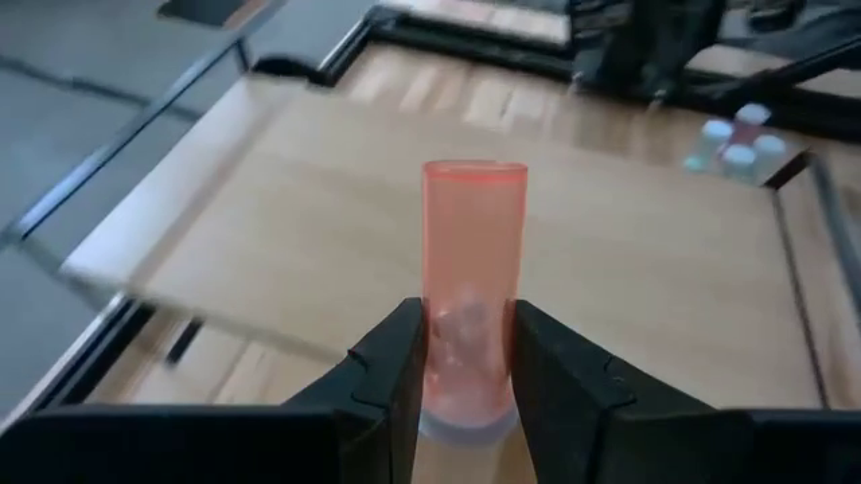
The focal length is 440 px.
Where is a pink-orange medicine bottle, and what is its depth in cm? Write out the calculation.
Location: (474, 229)
Edge pixels: (473, 428), (475, 162)
Apparent size = √((475 - 473)² + (428 - 162)²) = 266 px
True size ≈ 6.0 cm
Depth = focal length × true size / apparent size = 440 × 6.0 / 266 = 9.9 cm
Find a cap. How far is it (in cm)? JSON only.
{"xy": [467, 428], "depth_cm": 9.9}
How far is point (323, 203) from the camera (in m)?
0.273
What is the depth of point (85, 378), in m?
0.345
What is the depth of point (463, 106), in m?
0.566
